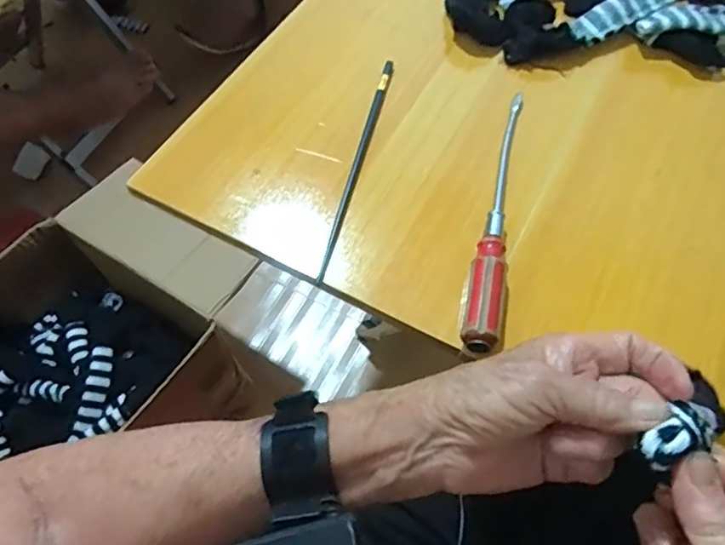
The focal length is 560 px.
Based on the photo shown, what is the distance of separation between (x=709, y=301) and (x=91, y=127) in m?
1.05

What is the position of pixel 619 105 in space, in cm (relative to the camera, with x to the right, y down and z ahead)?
(22.8, -14.8, 49.7)

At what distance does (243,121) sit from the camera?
48.5cm

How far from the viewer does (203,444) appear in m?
0.29

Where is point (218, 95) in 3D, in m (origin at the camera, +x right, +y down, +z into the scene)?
(-0.130, -0.160, 0.506)

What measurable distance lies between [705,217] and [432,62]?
0.882ft

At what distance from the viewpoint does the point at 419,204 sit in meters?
0.44

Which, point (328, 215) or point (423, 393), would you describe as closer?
point (423, 393)

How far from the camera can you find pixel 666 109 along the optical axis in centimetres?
49.4

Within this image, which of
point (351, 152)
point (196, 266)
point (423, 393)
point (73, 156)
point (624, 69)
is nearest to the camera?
point (423, 393)

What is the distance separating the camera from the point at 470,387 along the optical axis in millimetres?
268

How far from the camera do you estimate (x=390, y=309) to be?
398 mm

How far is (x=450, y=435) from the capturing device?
0.27 metres

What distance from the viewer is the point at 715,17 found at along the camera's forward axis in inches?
20.43

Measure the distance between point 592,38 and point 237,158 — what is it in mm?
342

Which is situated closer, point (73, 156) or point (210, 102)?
point (210, 102)

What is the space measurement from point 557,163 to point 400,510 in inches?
11.87

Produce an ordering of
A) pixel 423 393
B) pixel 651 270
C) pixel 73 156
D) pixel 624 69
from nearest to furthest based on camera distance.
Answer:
pixel 423 393, pixel 651 270, pixel 624 69, pixel 73 156

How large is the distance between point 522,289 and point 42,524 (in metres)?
0.32

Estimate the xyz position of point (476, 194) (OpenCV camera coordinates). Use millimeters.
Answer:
(91, -62, 444)

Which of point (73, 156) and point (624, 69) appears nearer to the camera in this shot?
point (624, 69)

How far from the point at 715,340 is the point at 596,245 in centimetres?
10.0

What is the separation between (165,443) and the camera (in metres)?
0.29
